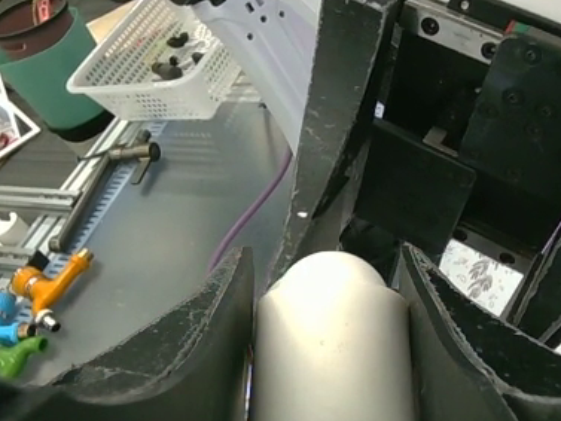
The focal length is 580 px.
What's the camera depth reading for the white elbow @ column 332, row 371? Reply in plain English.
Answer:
4.3 in, roughly.
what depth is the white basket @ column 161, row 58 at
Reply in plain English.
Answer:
About 42.9 in.
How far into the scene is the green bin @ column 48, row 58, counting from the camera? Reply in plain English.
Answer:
Roughly 54.0 in from the viewpoint.
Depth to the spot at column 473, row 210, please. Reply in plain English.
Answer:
8.4 in from the camera.
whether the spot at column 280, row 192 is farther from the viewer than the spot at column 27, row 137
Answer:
no
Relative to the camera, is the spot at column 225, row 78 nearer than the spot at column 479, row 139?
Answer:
no
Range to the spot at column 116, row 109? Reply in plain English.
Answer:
The spot at column 116, row 109 sits about 38.7 in away.
